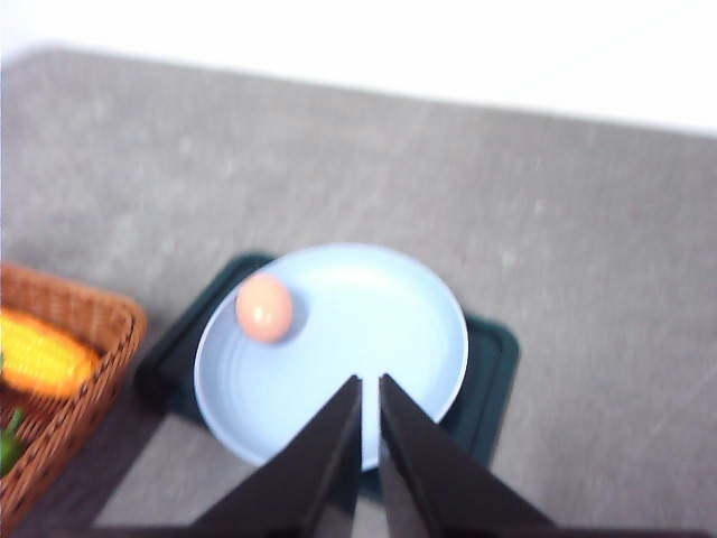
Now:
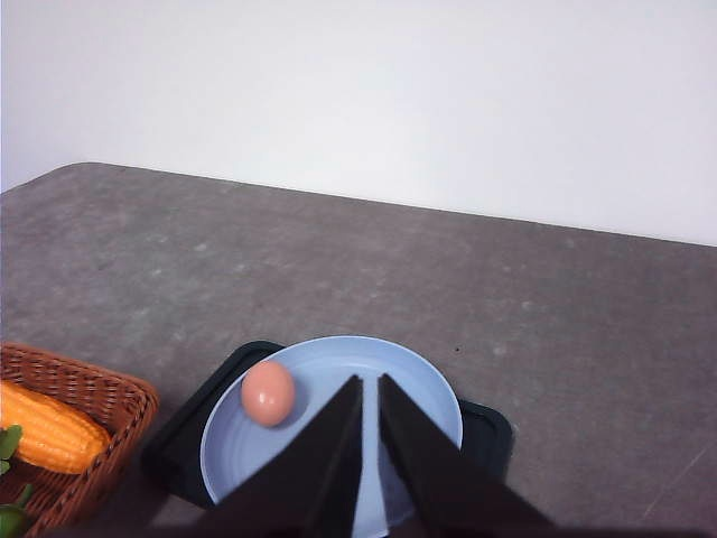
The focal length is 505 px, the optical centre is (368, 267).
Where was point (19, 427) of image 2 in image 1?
[2, 351]
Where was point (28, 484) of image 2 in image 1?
[18, 409]
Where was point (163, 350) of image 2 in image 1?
[151, 261]
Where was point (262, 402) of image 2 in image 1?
[259, 319]
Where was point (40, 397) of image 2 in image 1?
[21, 317]
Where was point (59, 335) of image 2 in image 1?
[41, 246]
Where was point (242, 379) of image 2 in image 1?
[236, 295]
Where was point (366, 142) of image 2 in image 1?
[365, 19]
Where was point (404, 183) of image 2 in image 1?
[408, 67]
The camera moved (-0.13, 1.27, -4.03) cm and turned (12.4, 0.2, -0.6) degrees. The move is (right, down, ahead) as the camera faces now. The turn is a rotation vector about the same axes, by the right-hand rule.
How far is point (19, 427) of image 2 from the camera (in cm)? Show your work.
Same point in image 1: (2, 351)
Lens distortion: small
With the camera's turn undone = (2, 351) rotated by (-12.4, -0.2, 0.6) degrees = (-25, 466)
Disparity in x = -25 - 19 = -44 px
Pixels from centre = -25 - 368 = -393 px
Depth = (focal length * move right - pixels from centre * move ahead) / disparity = (505 * (-0.13) - (-393) * (-4.03)) / (-44) = (-65.65 - 1583.79) / (-44) = -1649.44 / (-44) = 37.5 cm
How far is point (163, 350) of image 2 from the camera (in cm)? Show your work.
Same point in image 1: (151, 261)
Lens distortion: small
With the camera's turn undone = (151, 261) rotated by (-12.4, -0.2, 0.6) degrees = (144, 369)
Disparity in x = 144 - 163 = -19 px
Pixels from centre = 144 - 368 = -224 px
Depth = (focal length * move right - pixels from centre * move ahead) / disparity = (505 * (-0.13) - (-224) * (-4.03)) / (-19) = (-65.65 - 902.72) / (-19) = -968.37 / (-19) = 51.0 cm
